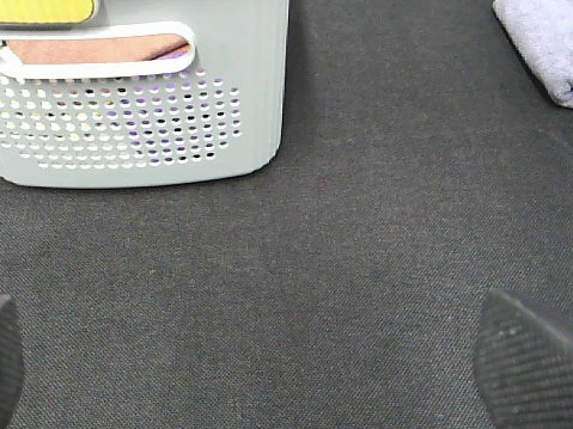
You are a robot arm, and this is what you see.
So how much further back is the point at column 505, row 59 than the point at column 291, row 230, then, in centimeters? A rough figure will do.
11 cm
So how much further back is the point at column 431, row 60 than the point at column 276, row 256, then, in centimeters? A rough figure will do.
12 cm
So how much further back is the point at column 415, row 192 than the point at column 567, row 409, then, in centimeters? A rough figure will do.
35 cm
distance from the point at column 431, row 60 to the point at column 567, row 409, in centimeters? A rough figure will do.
48 cm
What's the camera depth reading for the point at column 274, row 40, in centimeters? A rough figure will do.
35 cm
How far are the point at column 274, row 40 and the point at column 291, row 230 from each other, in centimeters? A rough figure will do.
14 cm
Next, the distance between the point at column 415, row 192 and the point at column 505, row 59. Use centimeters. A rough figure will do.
18 cm
